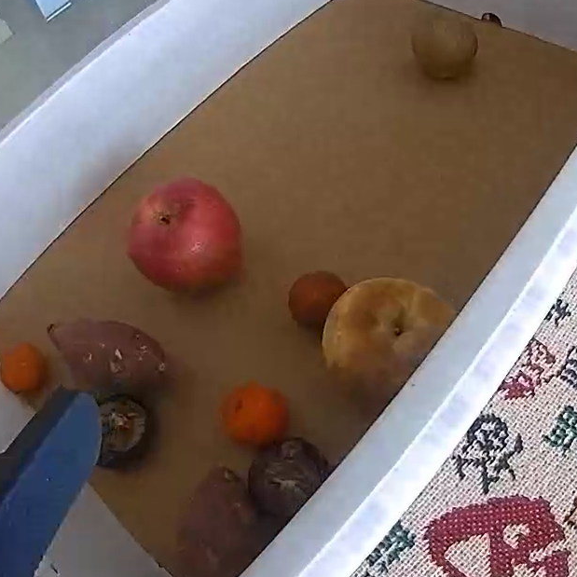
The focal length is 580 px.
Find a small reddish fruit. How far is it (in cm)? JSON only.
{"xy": [317, 296], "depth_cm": 28.1}
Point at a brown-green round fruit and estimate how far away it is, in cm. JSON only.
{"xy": [443, 47], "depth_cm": 37.1}
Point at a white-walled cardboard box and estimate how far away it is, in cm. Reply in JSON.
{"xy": [571, 221], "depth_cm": 21.1}
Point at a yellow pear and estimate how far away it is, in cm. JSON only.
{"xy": [388, 332], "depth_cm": 23.5}
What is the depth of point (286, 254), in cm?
33.5
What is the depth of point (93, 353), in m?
0.27
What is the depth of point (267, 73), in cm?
43.5
